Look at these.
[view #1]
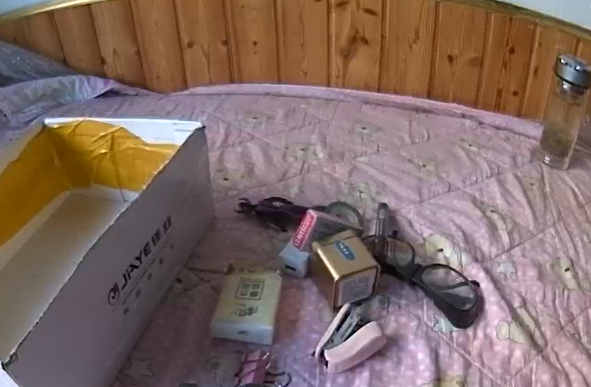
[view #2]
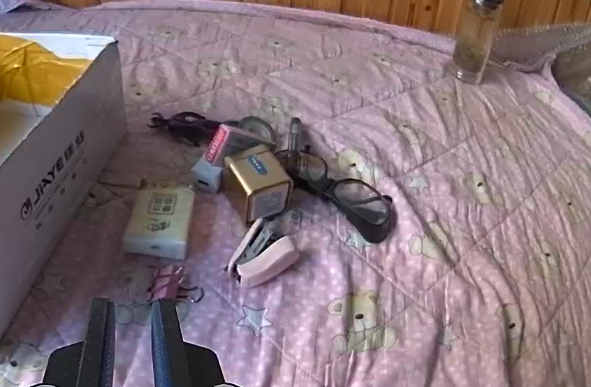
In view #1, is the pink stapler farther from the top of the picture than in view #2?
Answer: Yes.
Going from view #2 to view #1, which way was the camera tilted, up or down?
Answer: Up.
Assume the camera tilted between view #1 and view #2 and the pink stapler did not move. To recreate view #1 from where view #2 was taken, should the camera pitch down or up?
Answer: Up.
